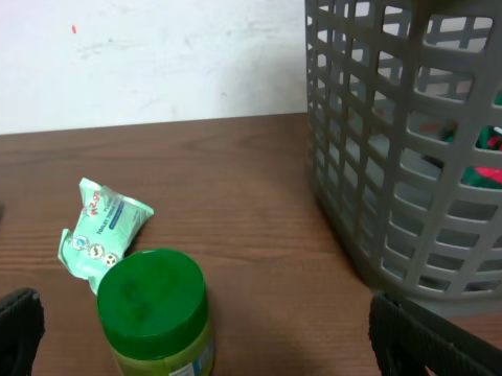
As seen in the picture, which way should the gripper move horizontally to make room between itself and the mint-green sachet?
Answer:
Right.
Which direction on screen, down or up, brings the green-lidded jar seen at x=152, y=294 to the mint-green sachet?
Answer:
Up.
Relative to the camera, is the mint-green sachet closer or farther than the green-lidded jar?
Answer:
Farther.
